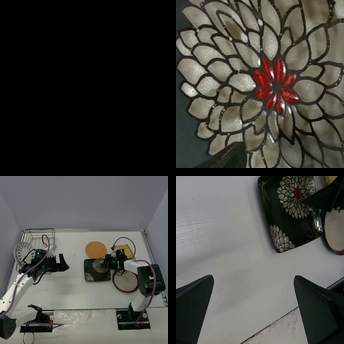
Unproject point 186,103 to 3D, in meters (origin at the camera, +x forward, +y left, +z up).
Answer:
(0.198, 0.045, -0.012)

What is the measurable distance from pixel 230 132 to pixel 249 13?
0.071m

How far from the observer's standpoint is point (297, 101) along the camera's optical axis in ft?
0.487

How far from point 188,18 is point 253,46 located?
0.146ft

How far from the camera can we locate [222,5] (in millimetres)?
158

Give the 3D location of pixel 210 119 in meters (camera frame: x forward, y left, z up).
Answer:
(0.189, 0.029, -0.022)

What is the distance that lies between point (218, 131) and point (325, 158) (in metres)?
0.072

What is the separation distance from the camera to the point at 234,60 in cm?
16.8

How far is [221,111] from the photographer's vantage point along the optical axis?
183 millimetres

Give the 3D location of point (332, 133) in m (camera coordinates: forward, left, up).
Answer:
(0.135, -0.033, -0.023)

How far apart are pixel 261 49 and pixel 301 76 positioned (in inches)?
1.02

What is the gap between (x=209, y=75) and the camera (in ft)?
0.599

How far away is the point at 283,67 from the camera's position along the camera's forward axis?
14.9cm

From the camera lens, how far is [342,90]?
0.410 feet

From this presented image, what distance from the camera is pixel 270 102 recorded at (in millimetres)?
160

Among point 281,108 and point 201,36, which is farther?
point 201,36

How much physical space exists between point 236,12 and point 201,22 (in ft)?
0.092

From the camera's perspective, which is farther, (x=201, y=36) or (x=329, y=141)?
(x=201, y=36)

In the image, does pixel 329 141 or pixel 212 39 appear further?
pixel 212 39

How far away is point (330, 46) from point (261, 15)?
3.8cm

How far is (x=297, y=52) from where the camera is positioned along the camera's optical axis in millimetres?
141
